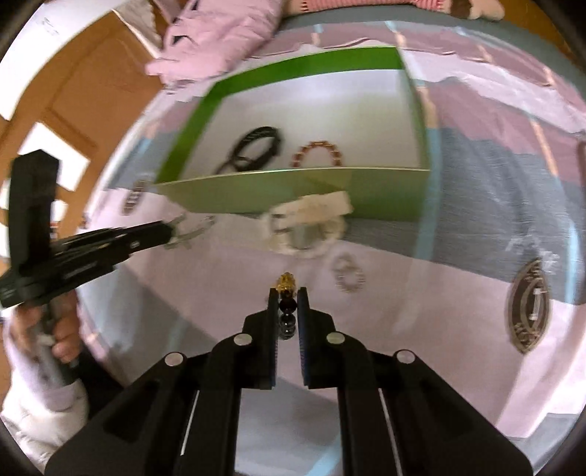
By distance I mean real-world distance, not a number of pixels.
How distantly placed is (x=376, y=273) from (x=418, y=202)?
0.214 feet

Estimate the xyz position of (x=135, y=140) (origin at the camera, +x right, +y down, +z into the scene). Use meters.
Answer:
(-0.460, -0.288, 0.502)

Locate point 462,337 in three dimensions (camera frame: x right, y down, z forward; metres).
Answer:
(0.131, 0.077, 0.127)

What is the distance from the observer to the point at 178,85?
0.579m

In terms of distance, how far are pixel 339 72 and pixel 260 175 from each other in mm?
201

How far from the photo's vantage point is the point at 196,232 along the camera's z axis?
262 mm

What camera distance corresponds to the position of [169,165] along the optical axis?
23.7 centimetres

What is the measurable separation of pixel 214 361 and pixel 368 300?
13.3 cm

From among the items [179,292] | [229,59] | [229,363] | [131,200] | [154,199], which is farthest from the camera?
[229,59]

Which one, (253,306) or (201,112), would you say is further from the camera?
(201,112)

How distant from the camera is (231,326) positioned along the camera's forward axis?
200 millimetres

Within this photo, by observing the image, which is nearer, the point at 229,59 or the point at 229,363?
the point at 229,363

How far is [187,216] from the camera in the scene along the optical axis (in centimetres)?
27.9

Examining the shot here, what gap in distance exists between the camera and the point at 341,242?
19.4 cm

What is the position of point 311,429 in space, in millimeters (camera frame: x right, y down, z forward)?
(16, 158, 138)

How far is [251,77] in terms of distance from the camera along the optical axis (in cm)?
26.4

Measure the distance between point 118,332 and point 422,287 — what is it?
401mm

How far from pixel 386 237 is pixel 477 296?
0.317 feet

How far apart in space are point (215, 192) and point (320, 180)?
10.7 cm

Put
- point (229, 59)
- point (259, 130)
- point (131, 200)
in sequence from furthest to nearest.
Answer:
point (229, 59)
point (131, 200)
point (259, 130)

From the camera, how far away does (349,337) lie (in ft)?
0.263

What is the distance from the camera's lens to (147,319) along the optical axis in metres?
0.241

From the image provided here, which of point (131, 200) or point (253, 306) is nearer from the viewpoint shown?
point (253, 306)
